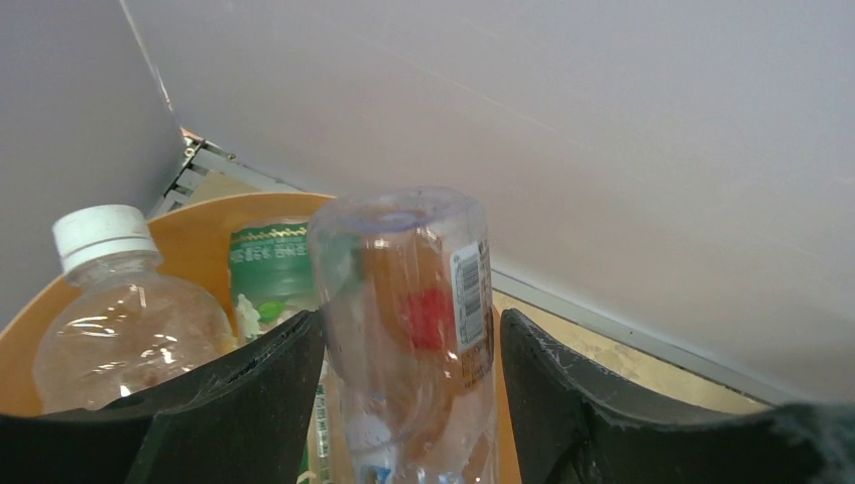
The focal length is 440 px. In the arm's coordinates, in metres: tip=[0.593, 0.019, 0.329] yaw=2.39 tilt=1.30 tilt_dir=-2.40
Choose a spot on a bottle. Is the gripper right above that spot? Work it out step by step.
Bottle: at (399, 252)
Going straight down, the gripper lands at: (412, 316)
Gap right in the picture ≈ -0.012 m
Gap up in the picture ≈ 0.007 m
Picture right, in the arm's axes = (cos(yaw), sin(yaw)) = (cos(2.39), sin(2.39)) = (-0.731, 0.683)
Picture up, in the arm's axes = (-sin(yaw), cos(yaw)) = (-0.683, -0.731)
Move = gap right * picture right + gap up * picture up = -0.012 * (-0.731, 0.683) + 0.007 * (-0.683, -0.731) = (0.004, -0.013) m
Target = tip + move = (0.593, 0.019) + (0.004, -0.013) = (0.597, 0.006) m
Length of the move = sqrt(0.004^2 + (-0.013)^2) = 0.014 m
Lined up (within 0.02 m)? 0.014 < 0.02, so yes
